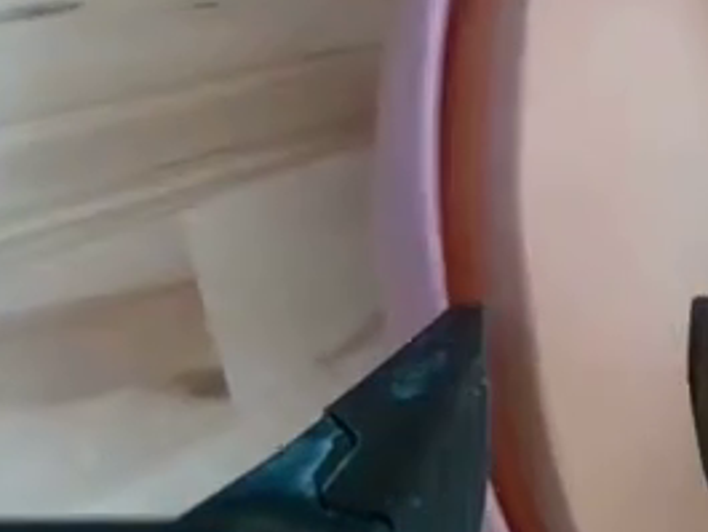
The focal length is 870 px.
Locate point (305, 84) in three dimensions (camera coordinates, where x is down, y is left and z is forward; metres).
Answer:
(-0.038, 0.009, 0.183)

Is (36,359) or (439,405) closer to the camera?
(439,405)

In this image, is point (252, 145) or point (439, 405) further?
point (252, 145)

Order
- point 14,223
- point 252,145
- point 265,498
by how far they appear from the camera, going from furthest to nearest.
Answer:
point 252,145 → point 14,223 → point 265,498

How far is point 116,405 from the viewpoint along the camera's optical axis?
16.3 cm

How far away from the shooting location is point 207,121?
169 mm

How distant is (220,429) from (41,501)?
0.111 ft

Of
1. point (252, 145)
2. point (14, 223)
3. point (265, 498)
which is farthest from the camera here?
point (252, 145)

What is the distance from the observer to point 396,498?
0.205 ft

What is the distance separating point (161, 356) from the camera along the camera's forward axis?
6.61 inches

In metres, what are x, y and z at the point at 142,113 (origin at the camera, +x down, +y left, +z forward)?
(-0.027, 0.037, 0.160)

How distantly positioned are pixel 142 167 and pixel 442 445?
10.1 centimetres

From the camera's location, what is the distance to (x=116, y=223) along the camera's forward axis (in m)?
0.159

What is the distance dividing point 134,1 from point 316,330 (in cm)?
7.6

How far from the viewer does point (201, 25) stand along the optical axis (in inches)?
6.51

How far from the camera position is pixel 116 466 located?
0.165 m

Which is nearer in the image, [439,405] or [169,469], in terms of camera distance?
[439,405]

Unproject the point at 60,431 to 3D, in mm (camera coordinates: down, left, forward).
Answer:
(27, 48, 158)

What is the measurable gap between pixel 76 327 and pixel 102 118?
3.6cm

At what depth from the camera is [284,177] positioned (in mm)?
182

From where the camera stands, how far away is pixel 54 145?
15.1 centimetres

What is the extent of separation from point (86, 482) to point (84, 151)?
0.057m
